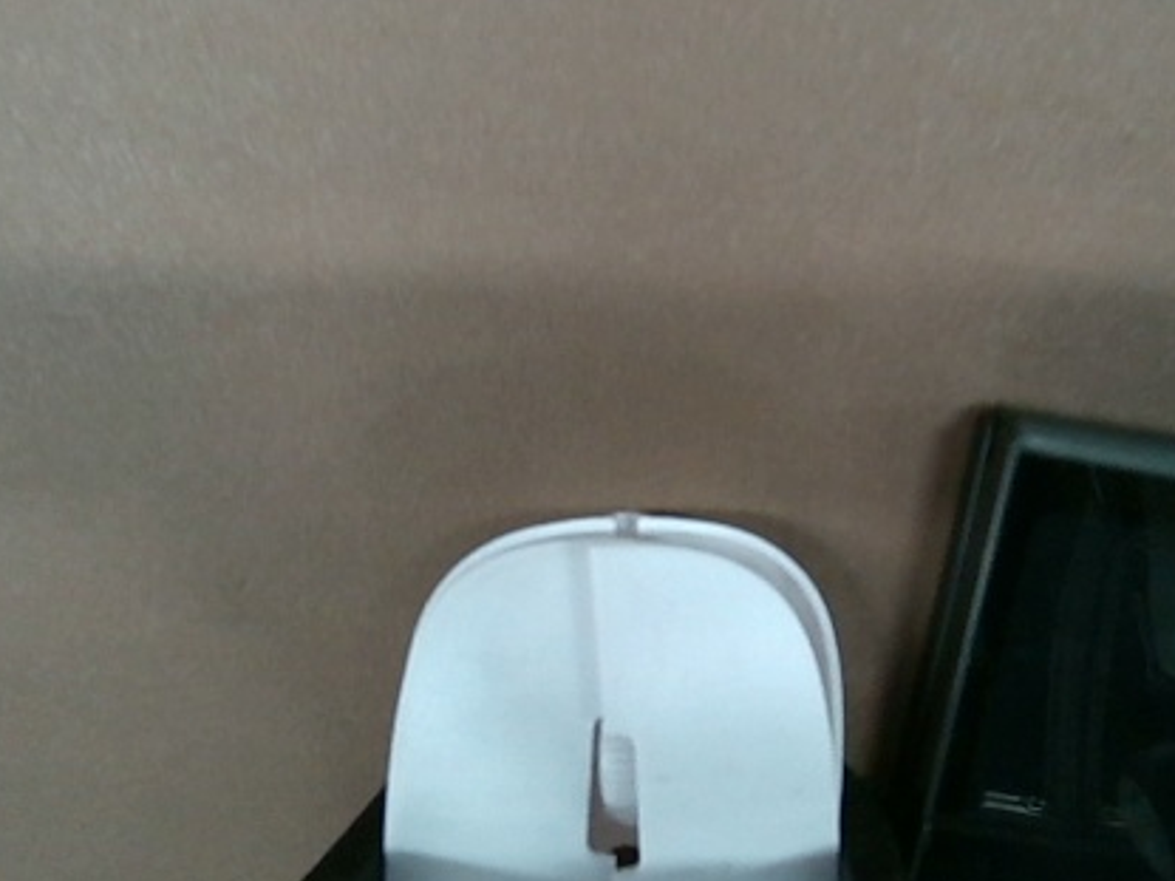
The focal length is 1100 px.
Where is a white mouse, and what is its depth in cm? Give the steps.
Position in the image: (612, 811)
Opposite edges: (386, 820), (836, 820)
Apparent span = 836 - 386 = 450 px
Actual span ≈ 5.6 cm
Distance from the camera = focal length * actual span / apparent span = 1100 * 5.6 / 450 = 13.7 cm
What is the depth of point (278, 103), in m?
0.14
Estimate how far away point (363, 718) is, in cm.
14.9
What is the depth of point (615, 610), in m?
0.14
